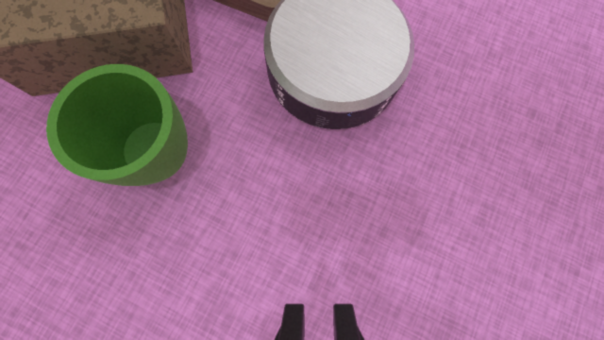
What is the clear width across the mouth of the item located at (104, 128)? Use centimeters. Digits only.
4.8
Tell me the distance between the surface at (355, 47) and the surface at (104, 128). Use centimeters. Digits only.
14.5
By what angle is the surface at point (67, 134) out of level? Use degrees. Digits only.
88
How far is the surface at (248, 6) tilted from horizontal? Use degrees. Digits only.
90
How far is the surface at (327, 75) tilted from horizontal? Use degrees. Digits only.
0
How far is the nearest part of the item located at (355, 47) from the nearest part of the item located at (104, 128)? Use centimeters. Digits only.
5.3
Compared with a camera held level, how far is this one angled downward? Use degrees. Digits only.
77
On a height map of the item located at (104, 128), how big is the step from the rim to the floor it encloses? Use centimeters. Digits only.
4.6
